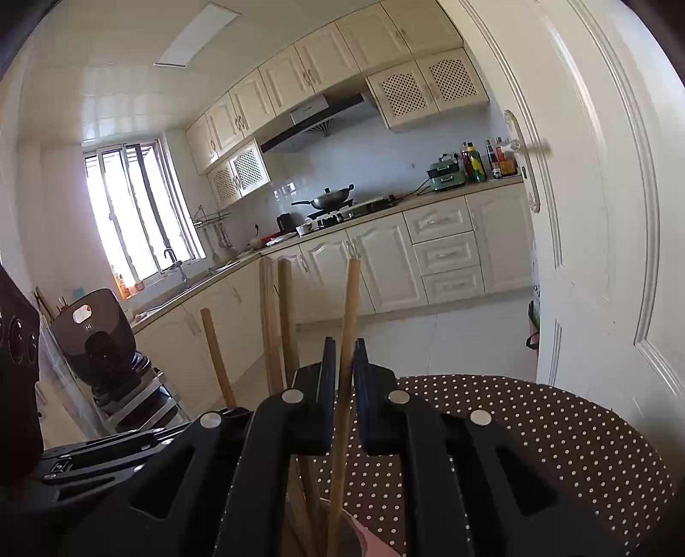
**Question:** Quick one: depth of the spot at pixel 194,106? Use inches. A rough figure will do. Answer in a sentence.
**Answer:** Relative to the camera, the spot at pixel 194,106 sits at a depth of 68 inches.

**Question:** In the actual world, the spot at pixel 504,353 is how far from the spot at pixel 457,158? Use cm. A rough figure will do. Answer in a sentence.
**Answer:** The real-world distance between the spot at pixel 504,353 and the spot at pixel 457,158 is approximately 131 centimetres.

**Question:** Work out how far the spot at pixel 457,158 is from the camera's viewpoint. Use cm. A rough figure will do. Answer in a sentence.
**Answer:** The distance from the camera to the spot at pixel 457,158 is 160 centimetres.

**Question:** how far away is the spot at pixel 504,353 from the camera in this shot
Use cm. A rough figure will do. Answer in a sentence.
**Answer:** The spot at pixel 504,353 lies at roughly 112 centimetres from the camera.

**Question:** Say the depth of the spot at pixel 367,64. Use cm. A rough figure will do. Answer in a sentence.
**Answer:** Along the camera's viewing axis, the spot at pixel 367,64 is 131 centimetres out.

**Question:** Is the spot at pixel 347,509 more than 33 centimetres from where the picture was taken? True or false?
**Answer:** false

